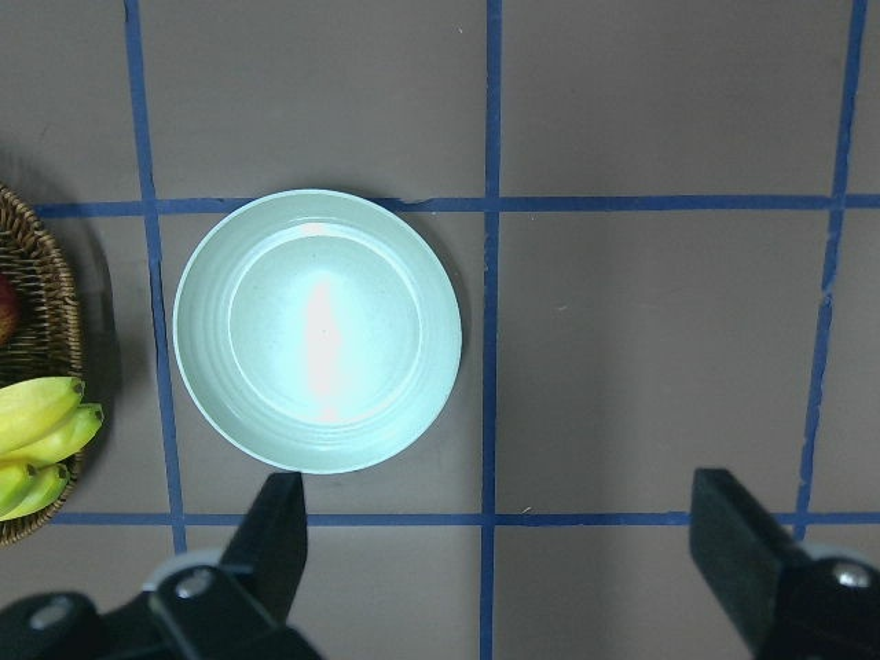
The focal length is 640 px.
Tell me if the plate is wider than 30 centimeters.
1: Yes
2: No
2
